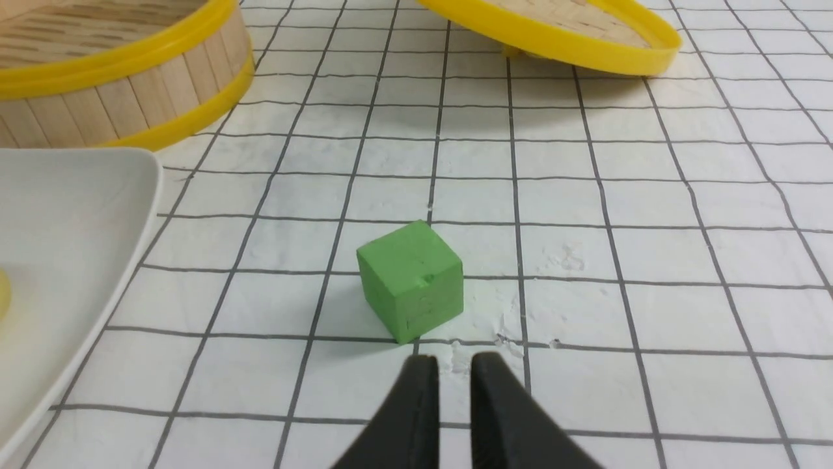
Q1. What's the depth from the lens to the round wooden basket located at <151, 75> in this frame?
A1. 35.2 cm

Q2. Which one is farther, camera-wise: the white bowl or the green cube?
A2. the white bowl

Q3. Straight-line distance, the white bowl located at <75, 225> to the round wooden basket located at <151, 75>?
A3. 10.0 cm

